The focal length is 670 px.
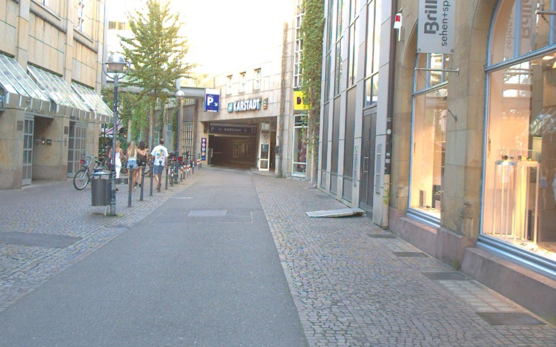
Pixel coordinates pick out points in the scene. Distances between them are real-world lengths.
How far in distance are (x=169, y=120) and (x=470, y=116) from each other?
2044 inches

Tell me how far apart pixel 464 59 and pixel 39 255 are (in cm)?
636

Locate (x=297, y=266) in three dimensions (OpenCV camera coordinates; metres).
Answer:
(0.24, 1.14, 8.73)

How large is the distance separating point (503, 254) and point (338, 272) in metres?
1.94

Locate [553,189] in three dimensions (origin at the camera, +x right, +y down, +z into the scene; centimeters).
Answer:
(306, 17, 766)

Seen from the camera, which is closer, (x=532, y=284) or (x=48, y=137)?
(x=532, y=284)

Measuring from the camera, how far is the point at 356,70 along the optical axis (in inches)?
719

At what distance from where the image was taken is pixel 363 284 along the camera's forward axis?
7.68 meters

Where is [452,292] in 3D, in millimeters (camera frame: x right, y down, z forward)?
(1849, 1201, 7293)

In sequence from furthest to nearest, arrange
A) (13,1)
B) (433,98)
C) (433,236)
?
(13,1) → (433,98) → (433,236)

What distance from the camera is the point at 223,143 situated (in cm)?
5972

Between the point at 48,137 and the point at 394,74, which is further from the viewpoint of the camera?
the point at 48,137

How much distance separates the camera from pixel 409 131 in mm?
12680

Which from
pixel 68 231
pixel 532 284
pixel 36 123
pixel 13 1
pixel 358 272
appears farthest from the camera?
pixel 36 123

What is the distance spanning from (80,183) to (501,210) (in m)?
19.2

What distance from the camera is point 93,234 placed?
11943 mm

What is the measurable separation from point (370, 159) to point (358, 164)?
148cm

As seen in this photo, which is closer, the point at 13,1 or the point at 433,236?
the point at 433,236

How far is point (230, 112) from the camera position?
44021 mm

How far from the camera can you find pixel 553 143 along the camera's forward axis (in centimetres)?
766

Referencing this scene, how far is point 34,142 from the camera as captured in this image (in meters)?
24.9

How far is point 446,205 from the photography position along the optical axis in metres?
9.79

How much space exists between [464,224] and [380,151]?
16.4 feet
